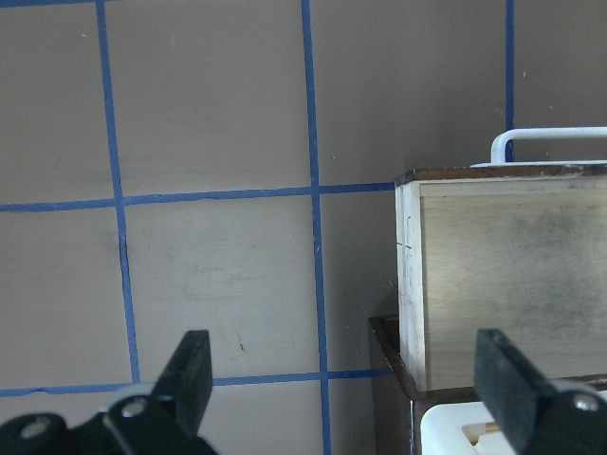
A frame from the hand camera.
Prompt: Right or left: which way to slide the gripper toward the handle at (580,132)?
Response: right

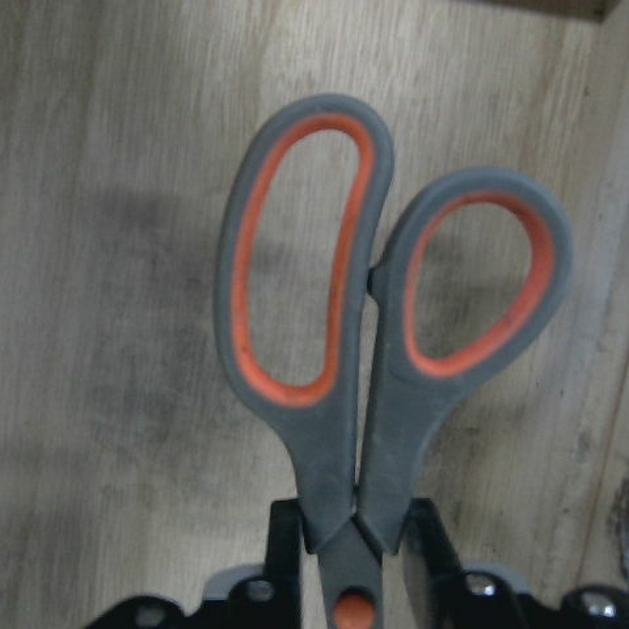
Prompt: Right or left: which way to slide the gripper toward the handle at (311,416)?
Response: left

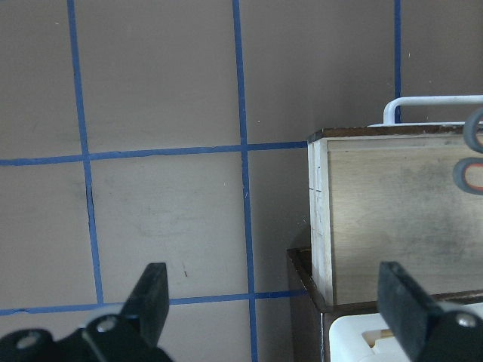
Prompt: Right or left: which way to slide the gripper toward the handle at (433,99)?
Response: right

